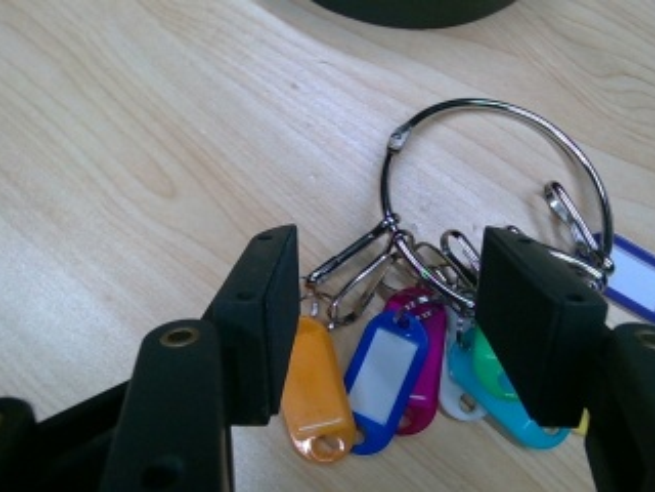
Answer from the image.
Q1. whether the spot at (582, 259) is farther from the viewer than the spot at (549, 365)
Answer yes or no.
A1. yes

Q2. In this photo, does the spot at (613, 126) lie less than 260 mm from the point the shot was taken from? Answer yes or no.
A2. yes

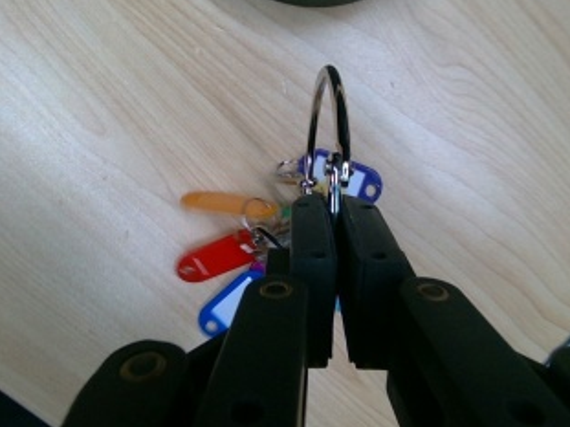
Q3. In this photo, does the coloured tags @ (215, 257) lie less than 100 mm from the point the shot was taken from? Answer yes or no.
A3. no

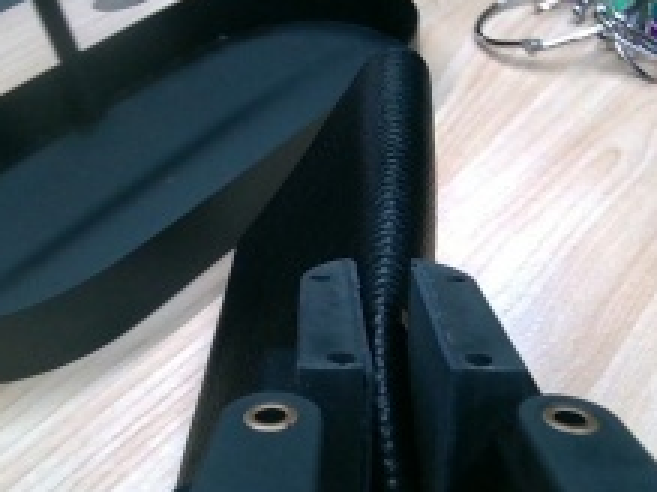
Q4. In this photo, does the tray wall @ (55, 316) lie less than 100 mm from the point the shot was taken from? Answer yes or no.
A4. no

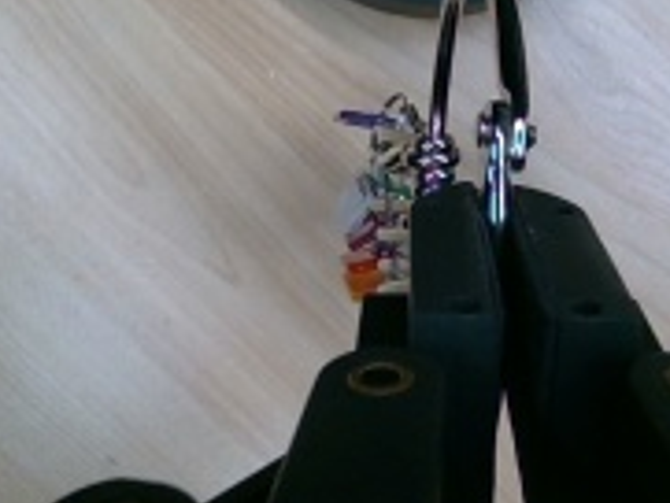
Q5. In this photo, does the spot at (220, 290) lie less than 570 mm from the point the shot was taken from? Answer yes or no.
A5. yes

